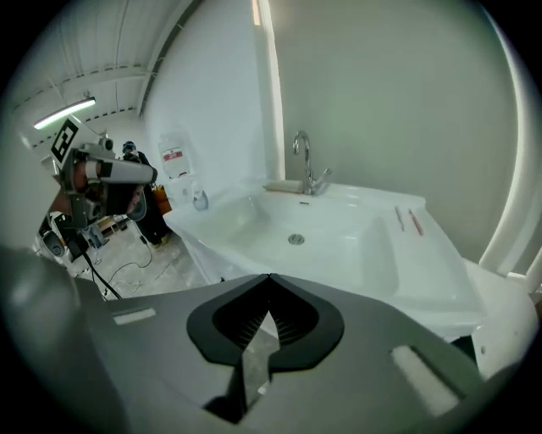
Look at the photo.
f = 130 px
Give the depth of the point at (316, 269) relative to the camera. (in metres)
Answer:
Approximately 0.386m
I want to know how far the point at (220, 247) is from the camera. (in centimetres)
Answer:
Approximately 27.6cm
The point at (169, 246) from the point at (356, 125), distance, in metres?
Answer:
Approximately 2.197m
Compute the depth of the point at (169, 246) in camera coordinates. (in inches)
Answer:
Approximately 56.2in
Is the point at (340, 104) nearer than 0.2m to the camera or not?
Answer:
No
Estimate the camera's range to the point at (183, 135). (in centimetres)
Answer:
Approximately 104.8cm
